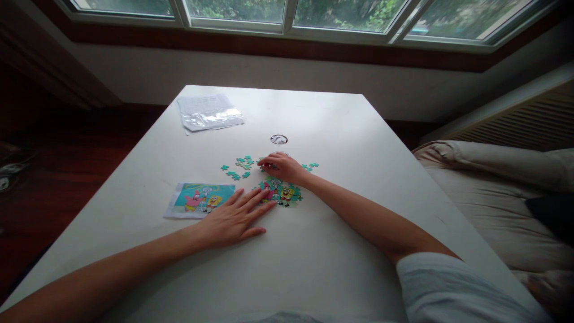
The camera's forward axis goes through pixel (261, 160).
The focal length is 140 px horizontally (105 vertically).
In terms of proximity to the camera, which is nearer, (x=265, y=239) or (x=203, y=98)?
(x=265, y=239)

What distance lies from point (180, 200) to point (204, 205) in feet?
0.20

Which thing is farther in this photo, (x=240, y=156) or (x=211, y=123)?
(x=211, y=123)

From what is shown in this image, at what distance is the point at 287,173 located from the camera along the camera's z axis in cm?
34.0

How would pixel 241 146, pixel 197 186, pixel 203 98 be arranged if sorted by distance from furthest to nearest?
pixel 203 98
pixel 241 146
pixel 197 186

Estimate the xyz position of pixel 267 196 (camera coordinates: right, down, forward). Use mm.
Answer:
(14, 120, 352)

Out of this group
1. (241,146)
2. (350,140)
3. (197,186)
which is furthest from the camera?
(350,140)

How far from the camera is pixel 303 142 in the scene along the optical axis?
486 millimetres

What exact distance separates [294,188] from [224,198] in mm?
183

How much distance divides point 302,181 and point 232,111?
0.46m

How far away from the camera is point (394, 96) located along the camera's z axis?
142.0 cm

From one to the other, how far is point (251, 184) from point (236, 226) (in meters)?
0.14

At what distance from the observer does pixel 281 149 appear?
46.5 cm

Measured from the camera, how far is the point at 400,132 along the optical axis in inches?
59.31

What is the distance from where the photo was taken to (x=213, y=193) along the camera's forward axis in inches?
14.14

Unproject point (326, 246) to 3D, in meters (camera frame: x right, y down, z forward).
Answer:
(0.134, 0.236, 0.289)

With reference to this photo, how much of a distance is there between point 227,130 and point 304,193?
0.38 metres

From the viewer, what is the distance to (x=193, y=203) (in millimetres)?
340

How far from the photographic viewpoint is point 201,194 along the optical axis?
0.36 metres

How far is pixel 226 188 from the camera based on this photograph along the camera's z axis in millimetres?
366

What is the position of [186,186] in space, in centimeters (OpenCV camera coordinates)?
(-19.8, 9.1, 36.5)

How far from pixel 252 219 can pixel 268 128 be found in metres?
0.40
